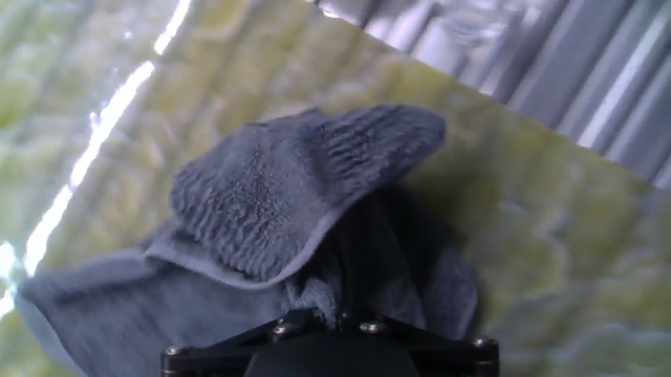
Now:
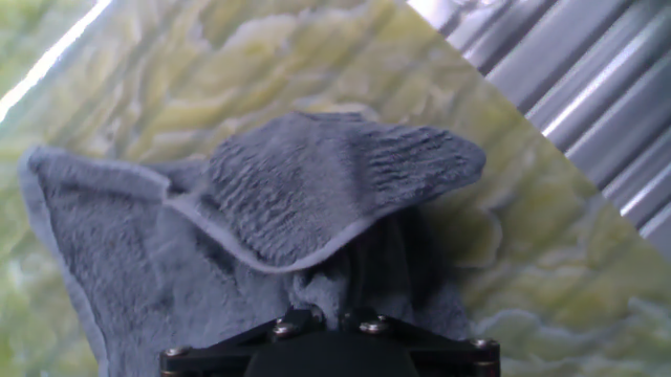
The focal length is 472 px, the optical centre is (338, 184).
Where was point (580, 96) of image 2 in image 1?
[609, 101]
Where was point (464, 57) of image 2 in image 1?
[483, 93]
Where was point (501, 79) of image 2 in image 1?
[526, 104]
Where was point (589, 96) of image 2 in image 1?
[619, 98]
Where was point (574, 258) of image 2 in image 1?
[651, 261]
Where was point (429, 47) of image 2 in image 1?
[445, 93]
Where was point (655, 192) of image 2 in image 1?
out of view
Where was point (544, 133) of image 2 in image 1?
[585, 145]
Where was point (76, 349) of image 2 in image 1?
out of view
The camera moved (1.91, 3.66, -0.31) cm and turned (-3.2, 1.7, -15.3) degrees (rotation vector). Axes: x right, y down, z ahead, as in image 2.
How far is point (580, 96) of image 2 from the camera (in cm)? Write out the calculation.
Same point in image 1: (609, 101)
Lens distortion: small
Corrected for the turn = (609, 101) rotated by (3.2, -1.7, 15.3) degrees = (608, 148)
Parallax in y = 148 - 96 = 52 px
Pixels from centre = 148 - 184 = -36 px
Depth = (focal length × move down - pixels from centre × move ahead) / parallax = (472 × 3.66 - (-36) × (-0.31)) / 52 = (1727.52 - 11.16) / 52 = 1716.36 / 52 = 33.0 cm
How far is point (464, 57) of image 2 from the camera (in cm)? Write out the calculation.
Same point in image 1: (483, 93)
Lens distortion: small
Corrected for the turn = (483, 93) rotated by (3.2, -1.7, 15.3) degrees = (492, 107)
Parallax in y = 107 - 57 = 50 px
Pixels from centre = 107 - 184 = -77 px
Depth = (focal length × move down - pixels from centre × move ahead) / parallax = (472 × 3.66 - (-77) × (-0.31)) / 50 = (1727.52 - 23.87) / 50 = 1703.65 / 50 = 34.1 cm
